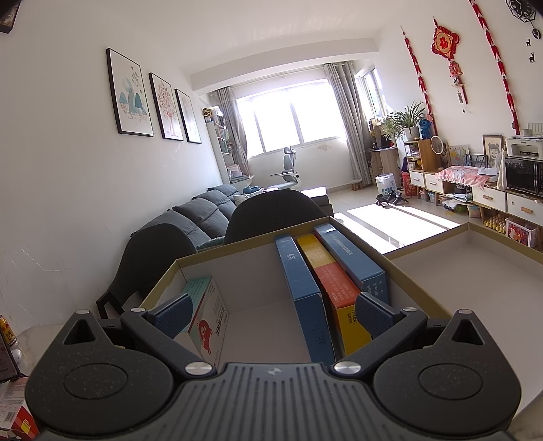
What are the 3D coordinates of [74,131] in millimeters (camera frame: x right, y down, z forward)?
(-976, -506, 876)

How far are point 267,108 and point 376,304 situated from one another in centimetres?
488.1

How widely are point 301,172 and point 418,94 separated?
2591mm

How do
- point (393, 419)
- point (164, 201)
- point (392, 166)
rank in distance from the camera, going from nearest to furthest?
point (393, 419)
point (164, 201)
point (392, 166)

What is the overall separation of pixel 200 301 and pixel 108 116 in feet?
4.929

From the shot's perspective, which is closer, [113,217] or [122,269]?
[122,269]

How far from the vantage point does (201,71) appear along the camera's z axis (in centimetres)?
312.9

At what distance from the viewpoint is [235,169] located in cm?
436.5

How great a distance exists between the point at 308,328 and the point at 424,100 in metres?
3.352

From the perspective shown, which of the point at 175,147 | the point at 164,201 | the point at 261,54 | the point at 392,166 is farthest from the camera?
the point at 392,166

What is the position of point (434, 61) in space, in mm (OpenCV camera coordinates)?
(1771, -1907, 1877)

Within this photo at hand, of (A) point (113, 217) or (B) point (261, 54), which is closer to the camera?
(A) point (113, 217)

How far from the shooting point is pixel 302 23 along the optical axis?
94.58 inches

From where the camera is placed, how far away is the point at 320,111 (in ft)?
14.065

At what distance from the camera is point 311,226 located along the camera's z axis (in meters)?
0.352

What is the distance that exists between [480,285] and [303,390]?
1.111ft

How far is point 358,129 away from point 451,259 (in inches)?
181.42

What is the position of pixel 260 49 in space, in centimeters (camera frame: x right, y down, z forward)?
(-18.4, -265.2, 292.0)

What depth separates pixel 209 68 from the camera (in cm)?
312.5

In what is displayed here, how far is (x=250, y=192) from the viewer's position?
10.494 feet

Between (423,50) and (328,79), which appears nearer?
(423,50)

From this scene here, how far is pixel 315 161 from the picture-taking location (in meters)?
4.555

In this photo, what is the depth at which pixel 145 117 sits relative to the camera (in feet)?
5.348
